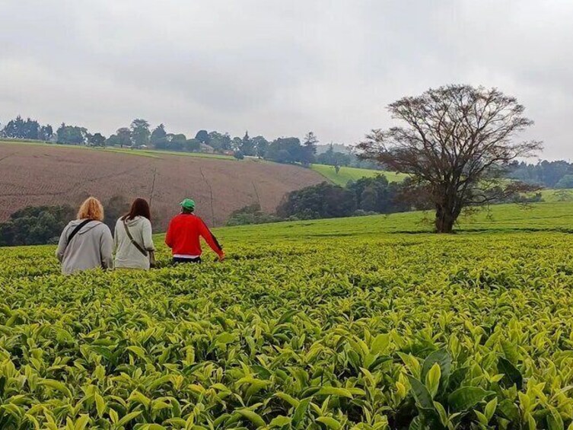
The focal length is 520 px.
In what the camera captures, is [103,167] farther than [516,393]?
Yes

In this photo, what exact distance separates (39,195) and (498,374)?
6956 centimetres

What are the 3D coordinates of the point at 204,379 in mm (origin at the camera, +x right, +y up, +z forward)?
(-360, -720, 2262)

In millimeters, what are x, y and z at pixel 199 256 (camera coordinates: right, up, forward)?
(-1497, -724, 8924)

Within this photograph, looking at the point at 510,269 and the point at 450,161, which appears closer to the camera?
the point at 510,269

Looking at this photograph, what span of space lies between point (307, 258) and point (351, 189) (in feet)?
220

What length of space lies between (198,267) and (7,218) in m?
56.2

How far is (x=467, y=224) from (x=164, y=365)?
146ft

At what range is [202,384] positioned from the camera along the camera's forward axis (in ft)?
7.42

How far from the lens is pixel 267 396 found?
6.97 feet

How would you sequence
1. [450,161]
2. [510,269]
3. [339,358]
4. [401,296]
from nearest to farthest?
1. [339,358]
2. [401,296]
3. [510,269]
4. [450,161]

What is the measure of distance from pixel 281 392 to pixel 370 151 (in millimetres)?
36352

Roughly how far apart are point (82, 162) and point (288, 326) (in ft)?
274

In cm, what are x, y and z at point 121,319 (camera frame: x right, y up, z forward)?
(-115, -73, 360)

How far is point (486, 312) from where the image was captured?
387 cm

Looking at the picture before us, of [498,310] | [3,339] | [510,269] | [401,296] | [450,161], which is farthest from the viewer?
[450,161]

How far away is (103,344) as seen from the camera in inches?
112

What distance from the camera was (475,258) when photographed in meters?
9.47

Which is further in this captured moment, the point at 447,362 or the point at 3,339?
the point at 3,339

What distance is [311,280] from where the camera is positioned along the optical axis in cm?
561

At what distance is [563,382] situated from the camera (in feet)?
7.01

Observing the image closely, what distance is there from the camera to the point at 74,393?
2194 mm

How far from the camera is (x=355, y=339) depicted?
2.64m
